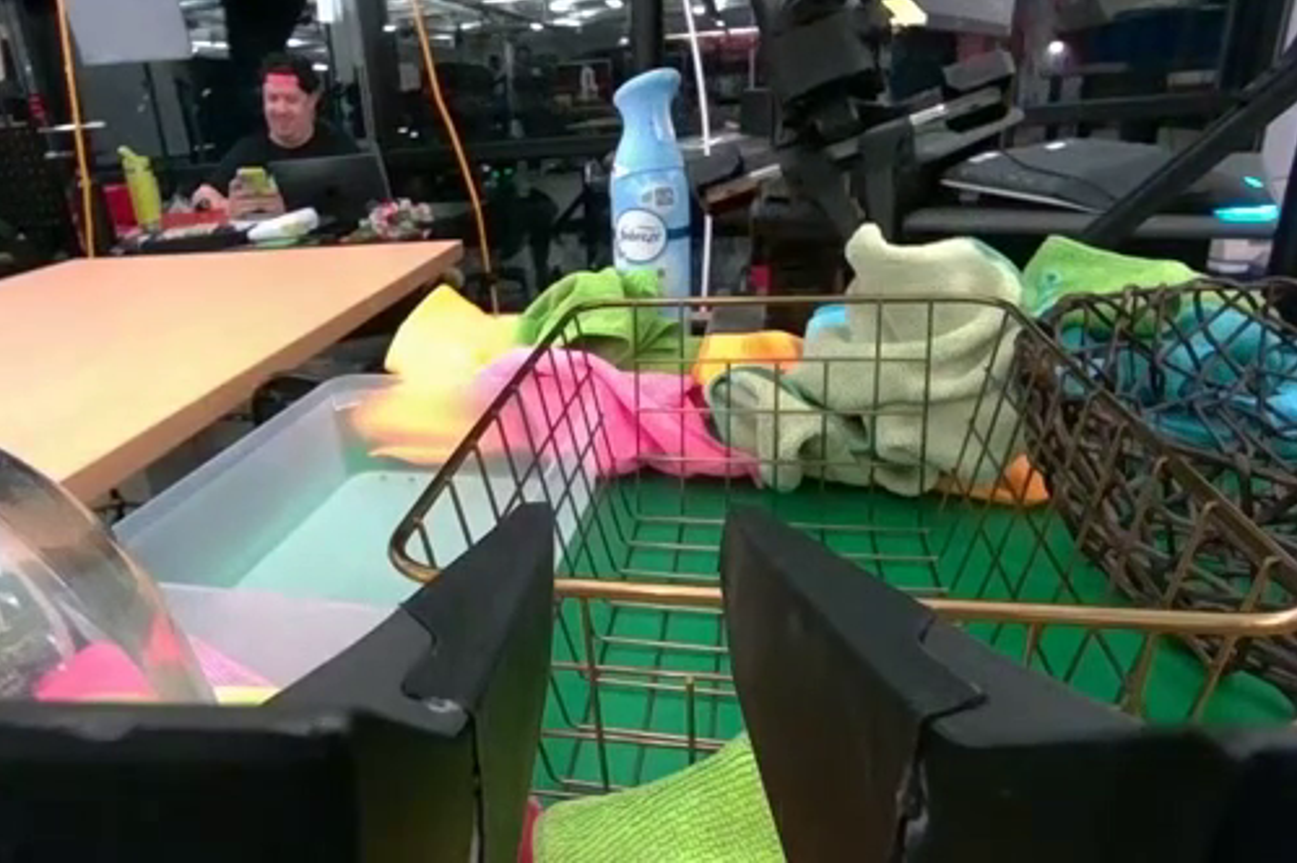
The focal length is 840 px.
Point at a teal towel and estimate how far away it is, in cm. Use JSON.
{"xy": [905, 365], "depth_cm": 45.9}
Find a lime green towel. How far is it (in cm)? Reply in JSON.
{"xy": [692, 820], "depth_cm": 20.3}
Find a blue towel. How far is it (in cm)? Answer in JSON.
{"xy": [1228, 383], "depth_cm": 48.5}
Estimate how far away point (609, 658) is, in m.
0.372
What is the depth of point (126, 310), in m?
1.041
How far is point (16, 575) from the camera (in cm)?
11.9
